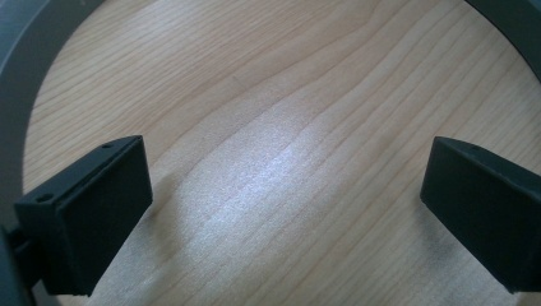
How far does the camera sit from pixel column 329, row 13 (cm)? Close to 14.3 centimetres.
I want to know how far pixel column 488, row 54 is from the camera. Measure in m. It's 0.134 metres away.
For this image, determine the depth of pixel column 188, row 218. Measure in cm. Maybe 9.8 centimetres.
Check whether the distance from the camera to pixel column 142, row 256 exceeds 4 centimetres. yes
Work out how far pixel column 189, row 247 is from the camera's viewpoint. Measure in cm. The camera is 9.4 centimetres from pixel column 189, row 247.
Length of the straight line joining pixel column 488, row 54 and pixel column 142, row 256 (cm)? They're about 17.7 centimetres apart.
